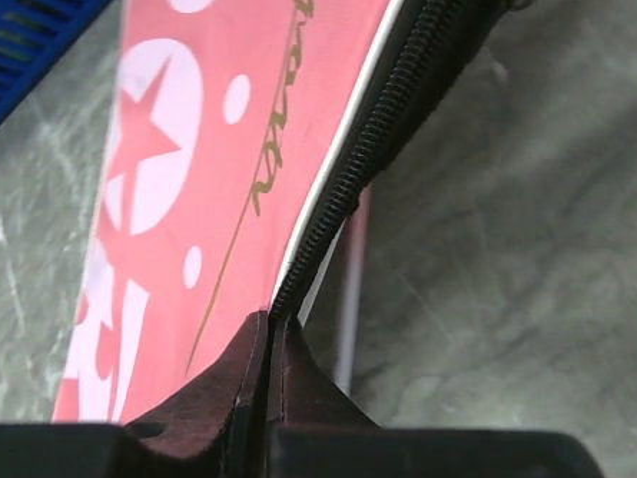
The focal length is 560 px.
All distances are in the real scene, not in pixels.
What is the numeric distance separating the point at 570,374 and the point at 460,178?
79mm

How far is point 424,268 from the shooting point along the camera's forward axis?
0.720ft

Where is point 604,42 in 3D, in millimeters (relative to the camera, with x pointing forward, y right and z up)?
(193, 95, 66)

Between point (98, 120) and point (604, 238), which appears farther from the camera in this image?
point (98, 120)

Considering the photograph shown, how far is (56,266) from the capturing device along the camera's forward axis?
0.36 metres

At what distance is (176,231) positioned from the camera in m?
0.24

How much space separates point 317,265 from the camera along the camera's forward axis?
0.14m

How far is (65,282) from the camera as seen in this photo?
0.35 m

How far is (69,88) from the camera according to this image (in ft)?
1.23

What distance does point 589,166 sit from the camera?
7.52 inches

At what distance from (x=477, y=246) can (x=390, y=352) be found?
2.11 inches

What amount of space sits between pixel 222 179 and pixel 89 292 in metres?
0.13

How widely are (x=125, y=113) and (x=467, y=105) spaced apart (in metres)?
0.17

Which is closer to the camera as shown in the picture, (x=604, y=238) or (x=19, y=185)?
(x=604, y=238)

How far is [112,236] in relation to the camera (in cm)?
28.7

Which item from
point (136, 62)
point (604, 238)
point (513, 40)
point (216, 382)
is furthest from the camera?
point (136, 62)

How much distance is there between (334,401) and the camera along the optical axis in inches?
3.45

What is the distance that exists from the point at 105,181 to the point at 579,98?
23.0cm

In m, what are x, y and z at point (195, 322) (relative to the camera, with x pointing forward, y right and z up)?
(0.221, -0.049, -0.033)

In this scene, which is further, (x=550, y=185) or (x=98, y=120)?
(x=98, y=120)

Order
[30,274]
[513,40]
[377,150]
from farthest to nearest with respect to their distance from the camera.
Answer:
1. [30,274]
2. [513,40]
3. [377,150]

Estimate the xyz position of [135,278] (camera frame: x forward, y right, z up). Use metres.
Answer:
(0.264, -0.087, -0.019)

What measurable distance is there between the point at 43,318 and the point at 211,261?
207 millimetres
